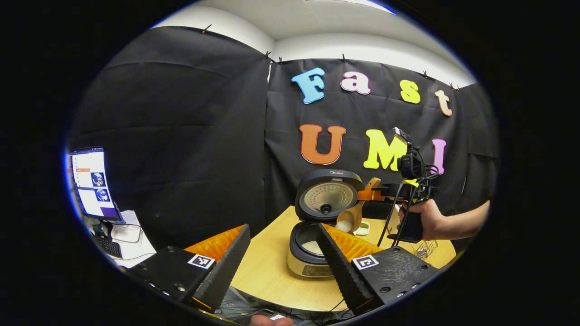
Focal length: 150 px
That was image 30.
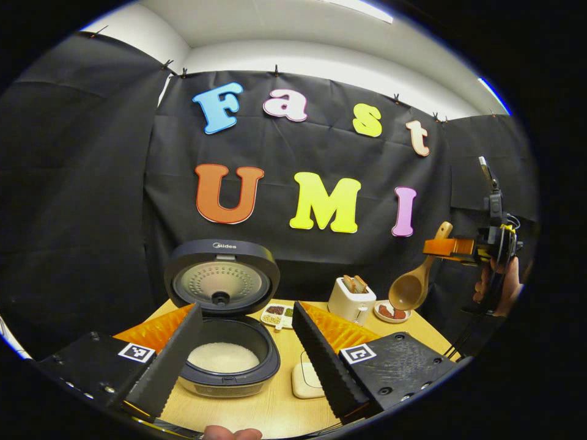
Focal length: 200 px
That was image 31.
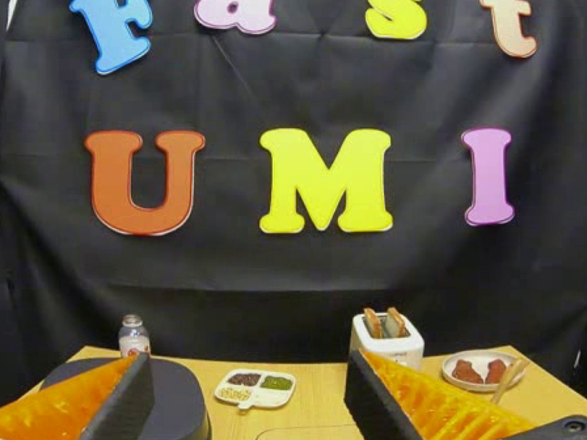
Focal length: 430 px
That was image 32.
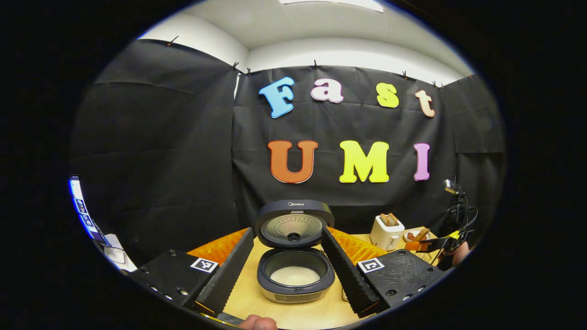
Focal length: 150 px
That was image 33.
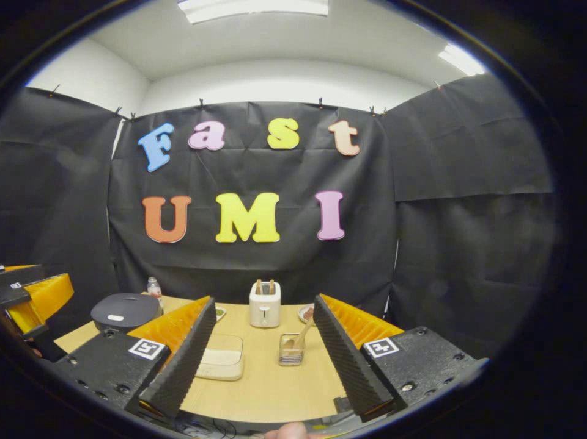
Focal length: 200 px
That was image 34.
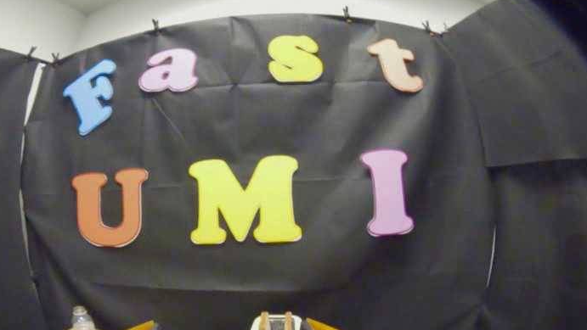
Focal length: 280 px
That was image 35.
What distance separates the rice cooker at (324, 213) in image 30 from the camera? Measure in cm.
46.3 cm.
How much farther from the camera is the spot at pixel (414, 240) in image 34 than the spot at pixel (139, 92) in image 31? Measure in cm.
54.6 cm.
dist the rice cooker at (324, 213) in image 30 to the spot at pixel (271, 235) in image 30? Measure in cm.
27.6 cm.
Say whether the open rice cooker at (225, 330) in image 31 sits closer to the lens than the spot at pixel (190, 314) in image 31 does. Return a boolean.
False
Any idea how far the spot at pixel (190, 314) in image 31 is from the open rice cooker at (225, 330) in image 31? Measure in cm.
35.9 cm.
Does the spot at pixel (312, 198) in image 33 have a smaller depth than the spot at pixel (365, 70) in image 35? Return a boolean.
True
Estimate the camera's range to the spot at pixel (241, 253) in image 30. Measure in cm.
10.4 cm.
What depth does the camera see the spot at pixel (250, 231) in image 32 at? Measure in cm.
102.3 cm.
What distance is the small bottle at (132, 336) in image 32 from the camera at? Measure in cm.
72.1 cm.
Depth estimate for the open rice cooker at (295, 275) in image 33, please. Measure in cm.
37.0 cm.
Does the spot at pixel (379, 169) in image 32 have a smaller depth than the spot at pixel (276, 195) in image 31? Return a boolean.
False
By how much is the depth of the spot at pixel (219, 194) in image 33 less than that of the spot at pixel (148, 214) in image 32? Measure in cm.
19.6 cm.
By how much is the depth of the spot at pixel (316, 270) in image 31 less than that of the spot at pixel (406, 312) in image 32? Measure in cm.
13.6 cm.
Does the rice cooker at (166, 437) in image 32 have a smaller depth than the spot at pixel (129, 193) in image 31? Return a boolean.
True
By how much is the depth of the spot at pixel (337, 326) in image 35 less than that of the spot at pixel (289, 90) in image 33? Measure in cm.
13.3 cm.
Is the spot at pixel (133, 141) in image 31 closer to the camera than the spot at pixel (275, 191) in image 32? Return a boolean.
True
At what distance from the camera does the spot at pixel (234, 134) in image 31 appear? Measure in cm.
79.7 cm.
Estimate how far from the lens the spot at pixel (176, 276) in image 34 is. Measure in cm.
95.7 cm.
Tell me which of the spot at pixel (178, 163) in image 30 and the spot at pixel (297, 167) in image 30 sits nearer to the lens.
The spot at pixel (178, 163) in image 30.
